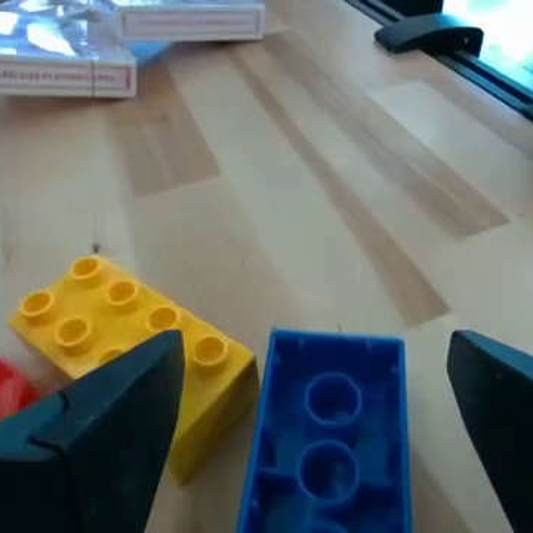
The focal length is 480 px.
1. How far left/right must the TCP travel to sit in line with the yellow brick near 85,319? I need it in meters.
To line the gripper up with the yellow brick near 85,319, it needs to move 0.058 meters to the left.
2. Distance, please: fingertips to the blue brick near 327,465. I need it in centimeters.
The separation between the fingertips and the blue brick near 327,465 measures 2.4 centimeters.
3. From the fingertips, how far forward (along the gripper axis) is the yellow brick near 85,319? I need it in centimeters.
The axial distance from the jaws to the yellow brick near 85,319 is 1.0 centimeters.
